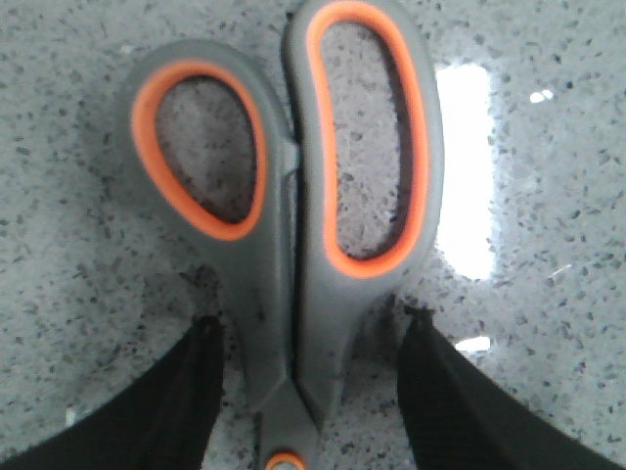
Say the depth of the scissors at (298, 303). I need it in metres. Roughly is fine. Just the number.
0.12
